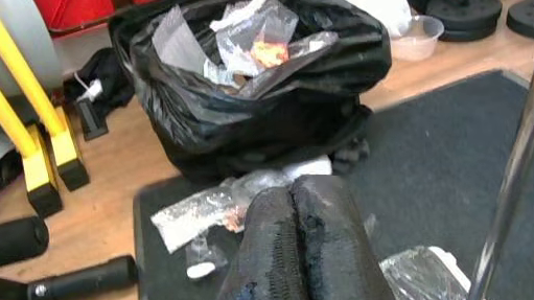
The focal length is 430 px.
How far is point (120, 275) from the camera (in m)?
0.703
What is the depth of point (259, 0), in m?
0.907
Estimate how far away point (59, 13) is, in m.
1.144
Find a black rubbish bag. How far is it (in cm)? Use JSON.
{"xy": [217, 135], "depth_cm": 70.1}
